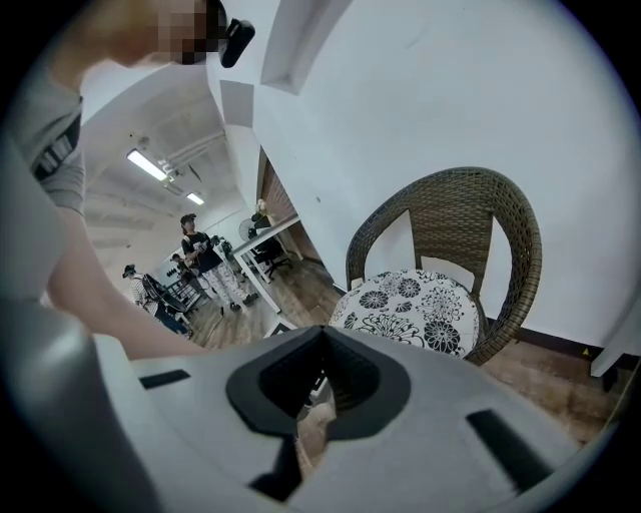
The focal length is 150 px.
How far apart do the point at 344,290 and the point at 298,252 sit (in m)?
1.694

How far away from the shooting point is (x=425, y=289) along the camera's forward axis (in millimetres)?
401

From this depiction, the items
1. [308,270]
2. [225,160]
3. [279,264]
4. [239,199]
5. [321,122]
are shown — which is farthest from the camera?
[239,199]

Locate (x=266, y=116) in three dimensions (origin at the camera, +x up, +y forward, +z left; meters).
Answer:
(0.717, 0.610, 0.289)

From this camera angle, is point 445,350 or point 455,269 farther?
point 455,269

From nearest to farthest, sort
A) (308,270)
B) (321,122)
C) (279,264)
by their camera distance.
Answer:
(321,122) → (308,270) → (279,264)

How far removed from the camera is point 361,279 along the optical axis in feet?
1.905

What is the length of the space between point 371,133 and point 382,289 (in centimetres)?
56.0

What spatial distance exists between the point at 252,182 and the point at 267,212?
3.858 feet

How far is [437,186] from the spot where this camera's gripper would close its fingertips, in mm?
492

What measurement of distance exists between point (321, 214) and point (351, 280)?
0.378m

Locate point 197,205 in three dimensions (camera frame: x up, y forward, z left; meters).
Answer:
(1.609, 4.222, 4.265)

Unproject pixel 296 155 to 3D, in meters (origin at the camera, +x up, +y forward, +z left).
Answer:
(0.457, 0.636, 0.116)

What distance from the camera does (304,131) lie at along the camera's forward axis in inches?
24.75

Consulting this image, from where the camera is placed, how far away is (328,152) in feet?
2.227

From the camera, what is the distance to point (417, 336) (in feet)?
0.880

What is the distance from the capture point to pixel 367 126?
450 millimetres

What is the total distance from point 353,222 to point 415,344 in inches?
24.75

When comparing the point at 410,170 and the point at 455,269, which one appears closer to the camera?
the point at 455,269

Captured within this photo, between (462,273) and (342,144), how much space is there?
0.682 metres

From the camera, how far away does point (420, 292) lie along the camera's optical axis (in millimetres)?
403

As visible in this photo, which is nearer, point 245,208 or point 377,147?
point 377,147

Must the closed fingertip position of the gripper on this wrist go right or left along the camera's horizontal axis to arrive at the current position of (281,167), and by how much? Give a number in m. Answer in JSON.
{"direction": "left", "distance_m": 0.235}

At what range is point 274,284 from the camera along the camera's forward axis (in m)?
2.258

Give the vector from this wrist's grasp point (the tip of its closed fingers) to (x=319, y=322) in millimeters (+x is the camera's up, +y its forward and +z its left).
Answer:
(-465, 956, 5)

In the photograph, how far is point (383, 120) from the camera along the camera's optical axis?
39.0 cm

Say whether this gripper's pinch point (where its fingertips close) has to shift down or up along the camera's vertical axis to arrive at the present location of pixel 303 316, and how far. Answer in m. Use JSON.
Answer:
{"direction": "down", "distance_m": 0.484}
